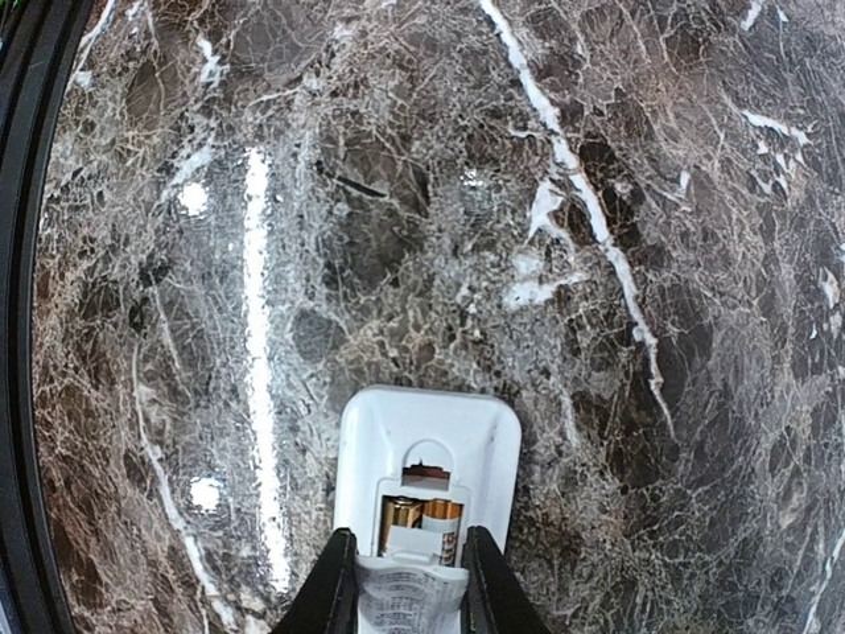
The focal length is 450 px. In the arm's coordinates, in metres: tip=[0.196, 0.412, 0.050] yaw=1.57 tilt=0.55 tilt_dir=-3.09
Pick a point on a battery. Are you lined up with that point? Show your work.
Battery: at (441, 514)
Where the gripper would land: (413, 522)
Gap right in the picture: about 0.007 m
Gap up in the picture: about 0.002 m
Picture right, in the arm's axes = (cos(yaw), sin(yaw)) = (cos(1.57), sin(1.57)) = (0.001, 1.000)
Picture up, in the arm's axes = (-sin(yaw), cos(yaw)) = (-1.000, 0.001)
Move = gap right * picture right + gap up * picture up = 0.007 * (0.001, 1.000) + 0.002 * (-1.000, 0.001) = (-0.002, 0.007) m
New position = tip + move = (0.196, 0.412) + (-0.002, 0.007) = (0.194, 0.419) m
Distance to move = sqrt((-0.002)^2 + 0.007^2) = 0.007 m
Lined up (within 0.02 m)? 0.007 < 0.02, so yes
